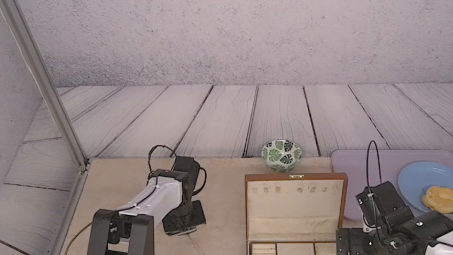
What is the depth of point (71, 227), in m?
1.084
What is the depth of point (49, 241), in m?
1.096
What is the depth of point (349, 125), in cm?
117.4
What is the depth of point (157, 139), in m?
1.218
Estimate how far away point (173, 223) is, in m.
0.972
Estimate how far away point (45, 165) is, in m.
1.087
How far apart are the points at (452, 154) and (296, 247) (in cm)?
62.6
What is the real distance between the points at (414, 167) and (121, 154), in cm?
88.9
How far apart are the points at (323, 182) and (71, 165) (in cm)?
79.4
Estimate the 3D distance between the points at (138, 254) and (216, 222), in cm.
48.8
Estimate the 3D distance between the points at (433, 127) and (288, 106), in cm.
44.1
